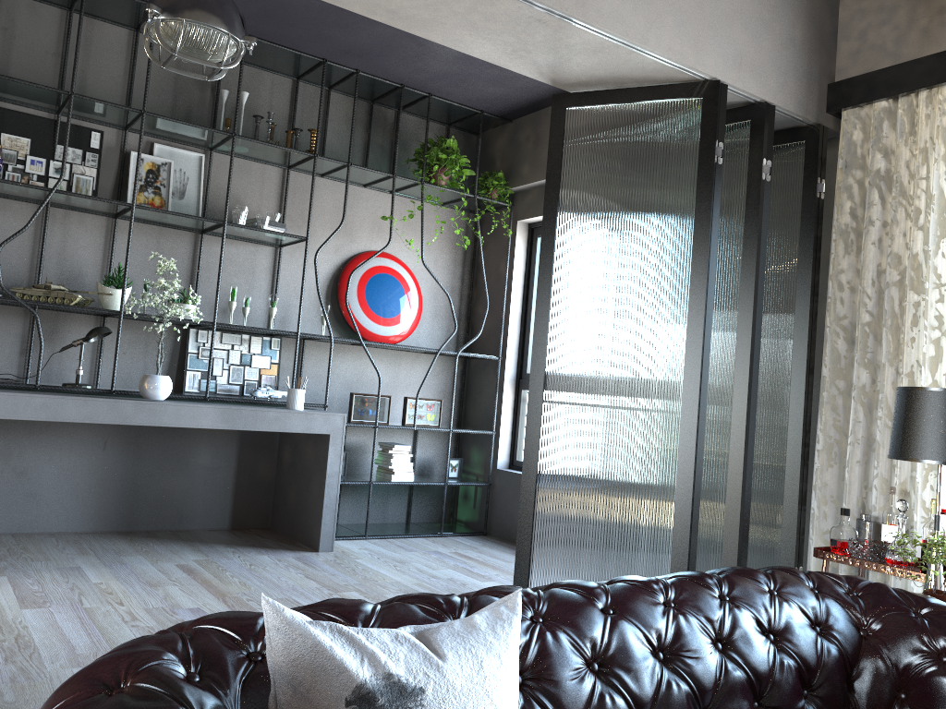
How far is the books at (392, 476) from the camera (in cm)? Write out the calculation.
Edges: (375, 474), (414, 478)
Actual span ≈ 29.0 cm
Span in pixels = √((414 - 375)² + (478 - 474)²) = 39 px
Focal length ≈ 820 px
Distance from the camera = focal length × actual span / span in pixels = 820 × 29.0 / 39 = 609.7 cm
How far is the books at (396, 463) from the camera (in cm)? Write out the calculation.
Edges: (375, 459), (412, 466)
Actual span ≈ 28.3 cm
Span in pixels = √((412 - 375)² + (466 - 459)²) = 38 px
Distance from the camera = focal length × actual span / span in pixels = 820 × 28.3 / 38 = 610.7 cm
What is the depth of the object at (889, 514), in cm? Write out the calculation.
Edges: (890, 486), (888, 542)
Actual span ≈ 24.6 cm
Span in pixels = √((890 - 888)² + (542 - 486)²) = 56 px
Distance from the camera = focal length × actual span / span in pixels = 820 × 24.6 / 56 = 360.2 cm
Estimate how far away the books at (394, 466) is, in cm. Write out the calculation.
Edges: (376, 466), (413, 467)
Actual span ≈ 27.1 cm
Span in pixels = √((413 - 376)² + (467 - 466)²) = 37 px
Distance from the camera = focal length × actual span / span in pixels = 820 × 27.1 / 37 = 600.6 cm
